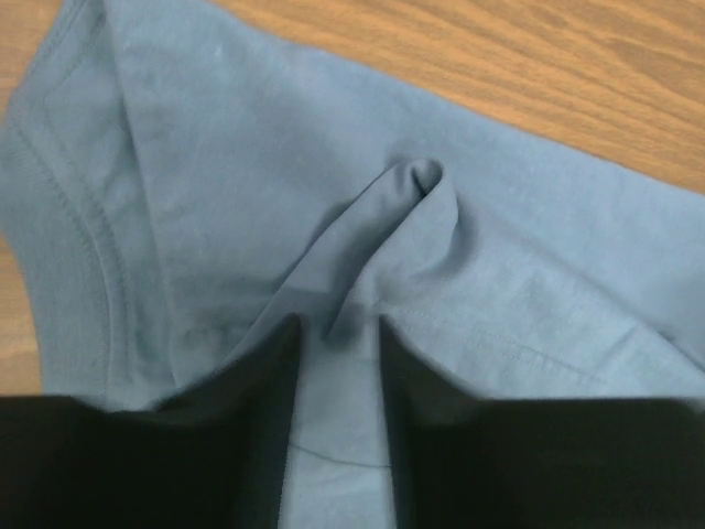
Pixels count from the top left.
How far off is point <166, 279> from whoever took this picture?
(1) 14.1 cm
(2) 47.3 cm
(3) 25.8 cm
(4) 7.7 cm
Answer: 1
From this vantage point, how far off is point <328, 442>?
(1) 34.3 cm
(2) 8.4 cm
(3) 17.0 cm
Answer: 3
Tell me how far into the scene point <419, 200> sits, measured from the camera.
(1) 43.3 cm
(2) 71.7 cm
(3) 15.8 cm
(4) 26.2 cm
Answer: 3
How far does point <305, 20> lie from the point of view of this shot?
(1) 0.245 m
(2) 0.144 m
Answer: 2
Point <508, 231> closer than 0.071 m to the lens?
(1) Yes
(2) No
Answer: 2
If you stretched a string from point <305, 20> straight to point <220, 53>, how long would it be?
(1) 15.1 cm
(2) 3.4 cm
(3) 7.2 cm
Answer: 2
